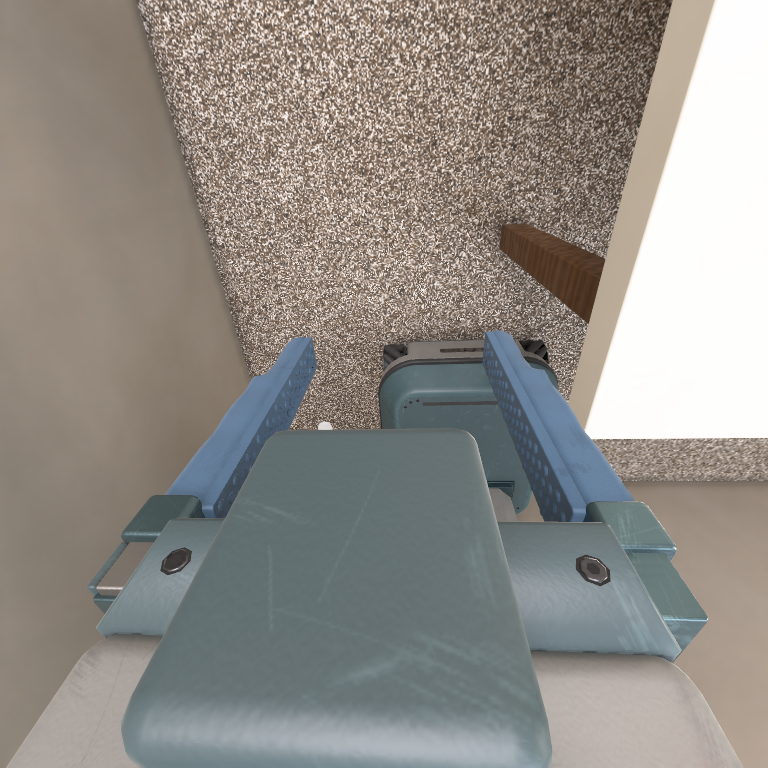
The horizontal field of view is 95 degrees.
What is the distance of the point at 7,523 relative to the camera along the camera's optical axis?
472mm

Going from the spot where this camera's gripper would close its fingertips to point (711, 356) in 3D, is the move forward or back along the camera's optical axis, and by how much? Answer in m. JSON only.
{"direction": "forward", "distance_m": 0.090}

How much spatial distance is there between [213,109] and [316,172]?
261 millimetres

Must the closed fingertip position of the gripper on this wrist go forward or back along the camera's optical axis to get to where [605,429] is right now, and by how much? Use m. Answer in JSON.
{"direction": "forward", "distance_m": 0.130}

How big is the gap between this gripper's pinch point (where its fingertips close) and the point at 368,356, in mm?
954

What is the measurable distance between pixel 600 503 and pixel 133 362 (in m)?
0.83

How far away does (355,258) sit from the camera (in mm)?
961

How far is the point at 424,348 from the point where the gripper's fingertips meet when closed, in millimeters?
822

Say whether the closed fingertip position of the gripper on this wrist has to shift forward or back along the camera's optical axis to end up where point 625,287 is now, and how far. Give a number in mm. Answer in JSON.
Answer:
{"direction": "forward", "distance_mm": 72}

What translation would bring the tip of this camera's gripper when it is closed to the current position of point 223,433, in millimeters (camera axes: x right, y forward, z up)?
(-55, -63, -31)

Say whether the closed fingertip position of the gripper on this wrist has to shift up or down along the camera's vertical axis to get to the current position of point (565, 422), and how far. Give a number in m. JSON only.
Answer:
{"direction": "down", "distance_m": 0.027}

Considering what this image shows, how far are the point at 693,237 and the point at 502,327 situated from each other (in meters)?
0.84

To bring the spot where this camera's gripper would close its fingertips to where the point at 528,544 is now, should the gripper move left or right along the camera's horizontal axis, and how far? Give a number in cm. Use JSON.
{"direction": "right", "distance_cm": 1.7}

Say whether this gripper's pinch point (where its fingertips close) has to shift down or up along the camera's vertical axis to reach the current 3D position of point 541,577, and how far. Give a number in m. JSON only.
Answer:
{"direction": "down", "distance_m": 0.046}

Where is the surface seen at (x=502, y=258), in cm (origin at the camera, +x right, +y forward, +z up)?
(32.0, 93.8, 33.9)

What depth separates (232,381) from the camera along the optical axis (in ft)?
3.51

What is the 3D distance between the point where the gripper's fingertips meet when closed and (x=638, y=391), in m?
0.23

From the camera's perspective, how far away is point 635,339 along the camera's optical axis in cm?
25.5

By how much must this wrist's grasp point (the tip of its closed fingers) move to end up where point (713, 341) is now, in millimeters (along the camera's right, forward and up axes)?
(233, 84, 14)

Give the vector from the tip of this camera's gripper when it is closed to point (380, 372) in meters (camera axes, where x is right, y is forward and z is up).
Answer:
(-0.018, 0.978, 0.022)
